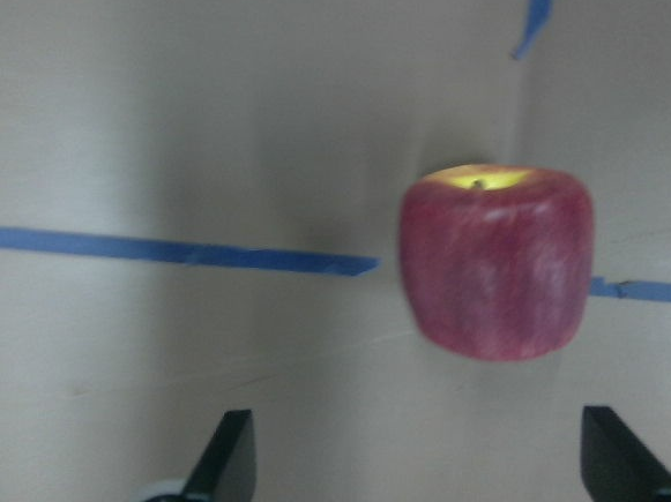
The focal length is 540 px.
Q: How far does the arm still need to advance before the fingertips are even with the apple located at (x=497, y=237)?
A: around 2.9 centimeters
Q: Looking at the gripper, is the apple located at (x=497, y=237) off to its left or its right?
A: right
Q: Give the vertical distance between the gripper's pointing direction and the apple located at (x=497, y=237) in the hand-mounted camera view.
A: up by 5.1 centimeters
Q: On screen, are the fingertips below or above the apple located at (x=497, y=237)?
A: below
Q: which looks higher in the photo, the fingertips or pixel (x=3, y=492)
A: the fingertips
